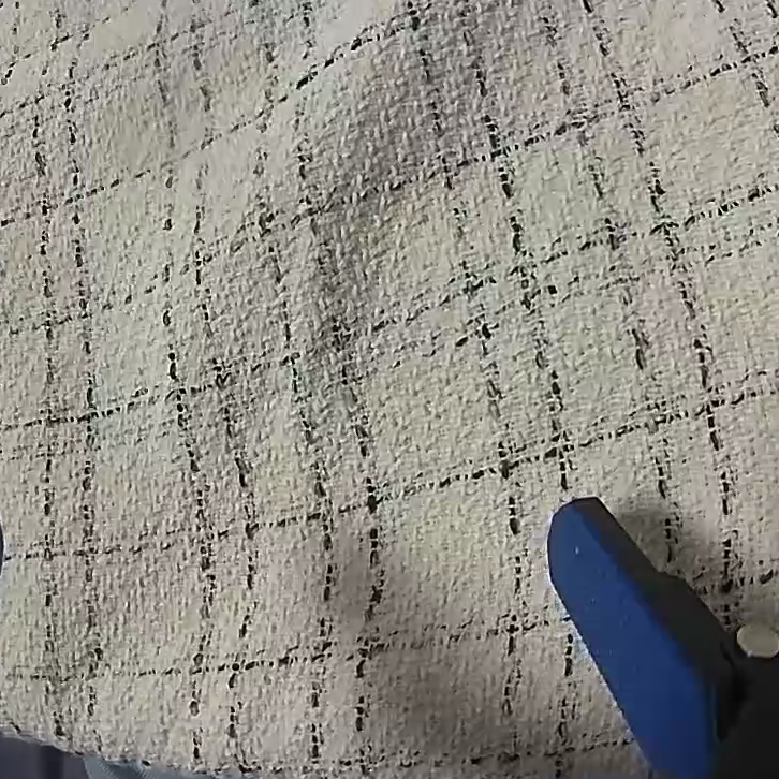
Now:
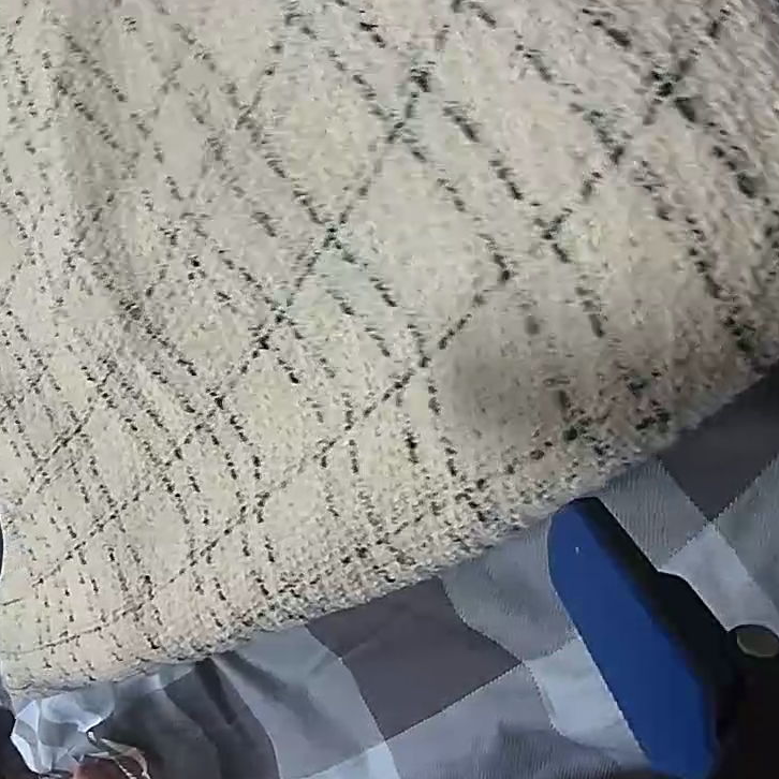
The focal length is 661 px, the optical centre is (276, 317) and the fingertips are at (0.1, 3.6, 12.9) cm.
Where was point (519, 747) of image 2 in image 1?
out of view
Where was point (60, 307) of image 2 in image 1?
[195, 263]
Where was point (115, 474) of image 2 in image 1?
[119, 505]
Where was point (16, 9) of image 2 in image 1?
out of view
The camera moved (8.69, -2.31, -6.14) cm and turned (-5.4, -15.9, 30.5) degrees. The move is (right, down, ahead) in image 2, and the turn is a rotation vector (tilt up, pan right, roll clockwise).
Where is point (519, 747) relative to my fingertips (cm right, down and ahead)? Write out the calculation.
In image 1: out of view, so can't triangulate
Depth by eye ~ 15.7 cm
Right of the camera ~ 7.3 cm
Down from the camera ~ 12.8 cm
From the fingertips = (right, down, depth) - fingertips = (7.3, 12.8, 15.7) - (0.1, 3.6, 12.9) = (7.2, 9.2, 2.8) cm
Is that point where the fingertips would close? no
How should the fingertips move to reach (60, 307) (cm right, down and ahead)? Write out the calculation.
In image 1: (195, 263)
Lens distortion: small
Corrected for the turn = (195, 263) rotated by (5.4, 15.9, -30.5) degrees = (338, 203)
Parallax in x = 338 - 60 = 278 px
Pixels from centre = 338 - 276 = 62 px
Depth = (focal length * move right - pixels from centre * move ahead) / parallax = (661 * 8.69 - 62 * (-6.14)) / 278 = (5744.09 - (-380.68)) / 278 = 6124.77 / 278 = 22.0 cm
Right of the camera ~ -7.5 cm
Down from the camera ~ -0.4 cm
From the fingertips = (right, down, depth) - fingertips = (-7.5, -0.4, 22.0) - (0.1, 3.6, 12.9) = (-7.6, -4.0, 9.1) cm
Is that point where the fingertips would close? no
